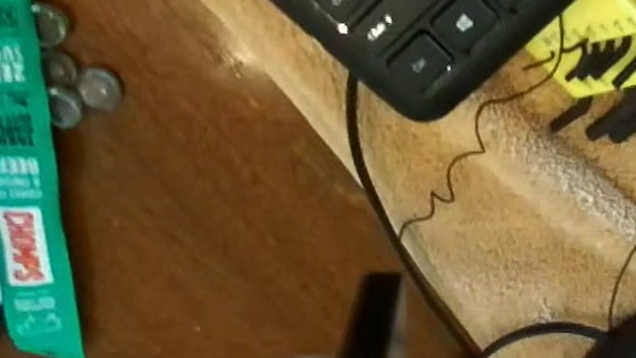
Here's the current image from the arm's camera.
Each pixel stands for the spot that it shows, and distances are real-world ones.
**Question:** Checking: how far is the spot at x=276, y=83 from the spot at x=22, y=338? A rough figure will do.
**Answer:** 194 mm

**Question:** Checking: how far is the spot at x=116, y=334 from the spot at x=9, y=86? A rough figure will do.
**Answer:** 146 mm

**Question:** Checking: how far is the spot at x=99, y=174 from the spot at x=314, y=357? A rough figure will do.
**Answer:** 141 mm

